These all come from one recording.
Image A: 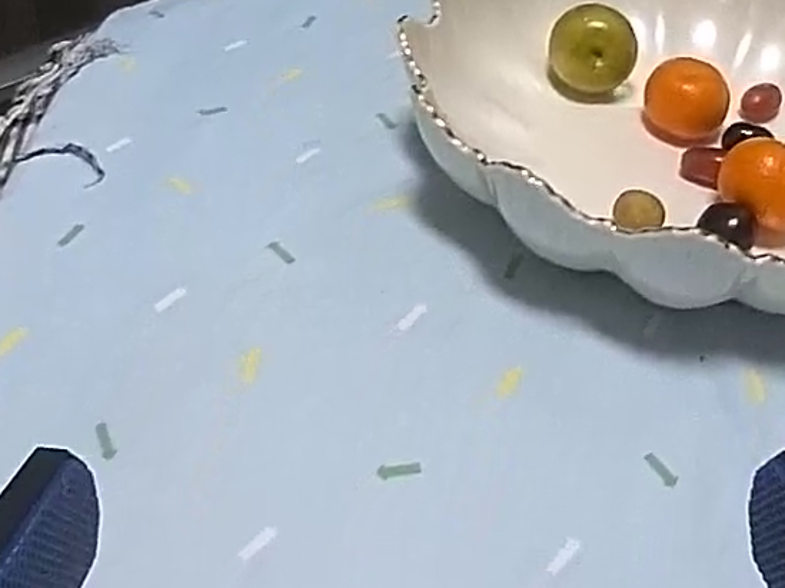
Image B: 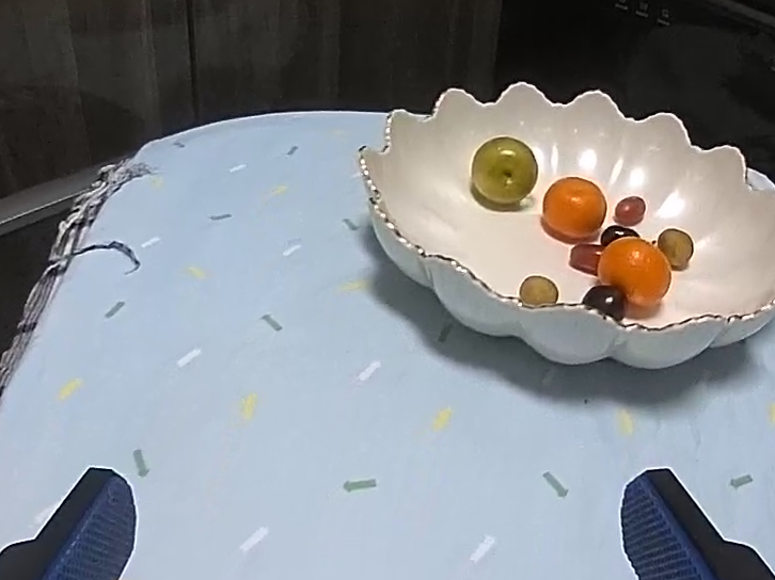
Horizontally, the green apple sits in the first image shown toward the right.
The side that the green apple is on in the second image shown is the right.
